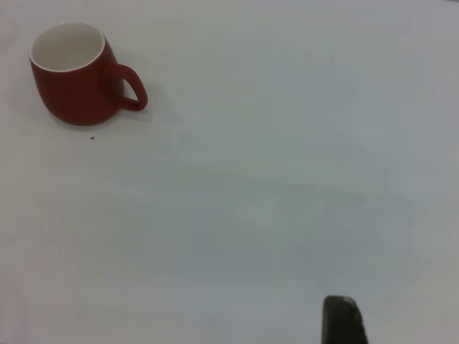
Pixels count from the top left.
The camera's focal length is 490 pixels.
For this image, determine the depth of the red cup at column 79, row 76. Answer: Around 20 in.
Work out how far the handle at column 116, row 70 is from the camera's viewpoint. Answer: Around 21 in.
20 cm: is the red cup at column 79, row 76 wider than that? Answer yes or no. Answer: No.
